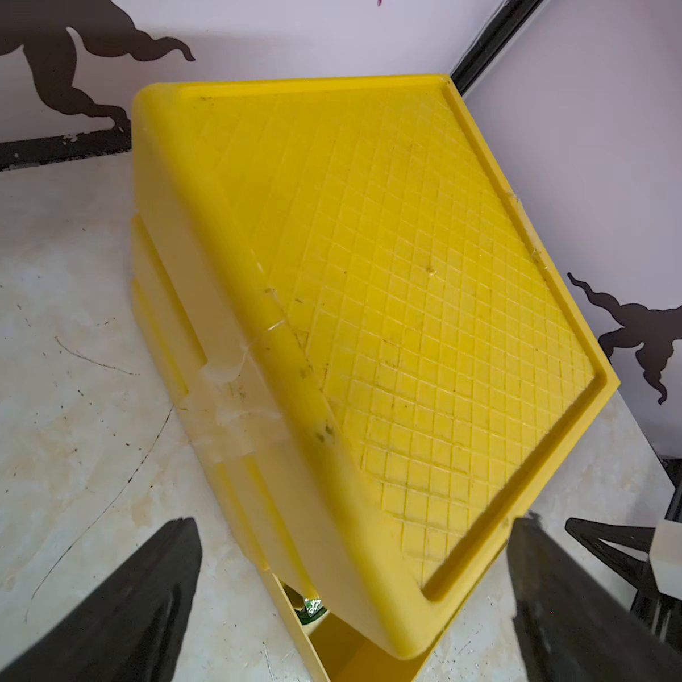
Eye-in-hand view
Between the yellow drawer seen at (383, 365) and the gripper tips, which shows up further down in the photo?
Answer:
the gripper tips
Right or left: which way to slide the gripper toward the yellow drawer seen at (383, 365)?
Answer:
right
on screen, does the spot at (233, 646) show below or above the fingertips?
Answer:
below
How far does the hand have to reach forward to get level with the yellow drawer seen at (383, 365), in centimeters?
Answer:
6.2
